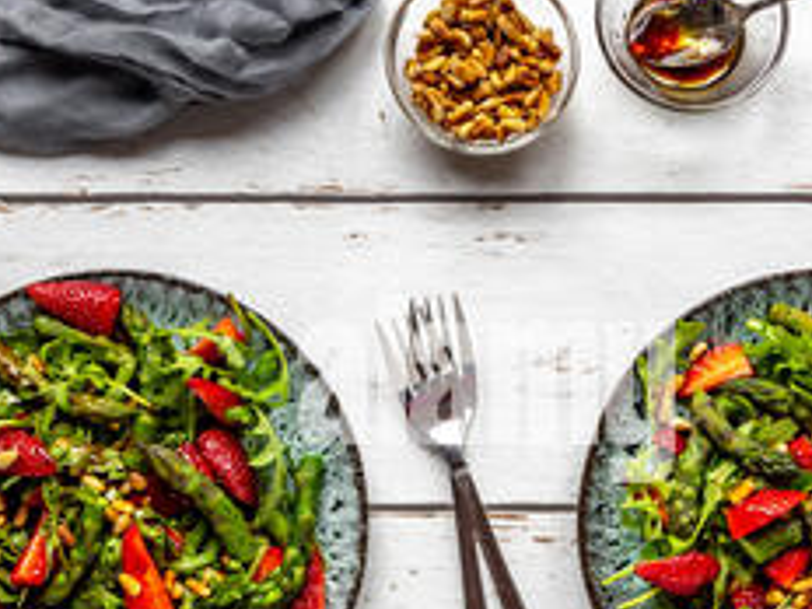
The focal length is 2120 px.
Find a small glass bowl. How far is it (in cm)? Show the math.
Location: (523, 1)
Edge pixels: (386, 64), (572, 29)
Span in pixels = √((572 − 386)² + (64 − 29)²) = 189 px
Physical span ≈ 8.2 cm
Distance = focal length × physical span / span in pixels = 2120 × 8.2 / 189 = 92.0 cm
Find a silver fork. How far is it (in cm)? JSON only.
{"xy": [446, 435], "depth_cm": 91.3}
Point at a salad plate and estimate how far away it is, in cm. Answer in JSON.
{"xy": [96, 533], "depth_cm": 87.2}
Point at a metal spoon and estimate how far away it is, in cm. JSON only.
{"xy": [729, 15], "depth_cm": 90.7}
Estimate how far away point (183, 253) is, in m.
0.926
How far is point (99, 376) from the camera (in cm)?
88.3
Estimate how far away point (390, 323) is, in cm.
92.3
